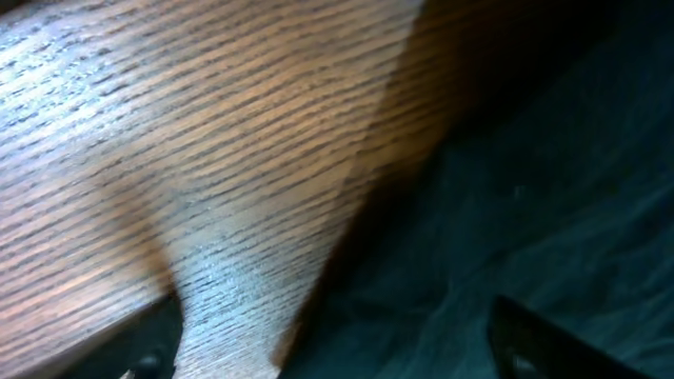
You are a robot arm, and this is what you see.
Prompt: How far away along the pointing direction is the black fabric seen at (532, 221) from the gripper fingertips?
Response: roughly 2.2 centimeters

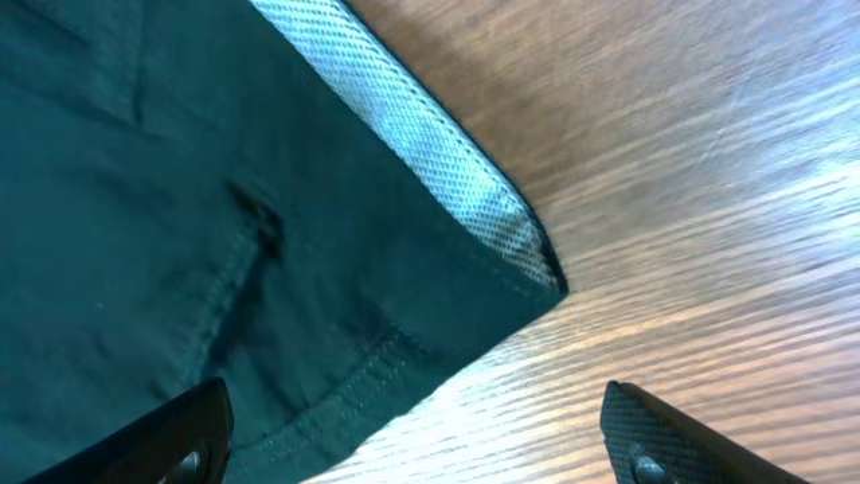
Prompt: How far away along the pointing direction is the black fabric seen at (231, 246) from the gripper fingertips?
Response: roughly 4.8 centimeters

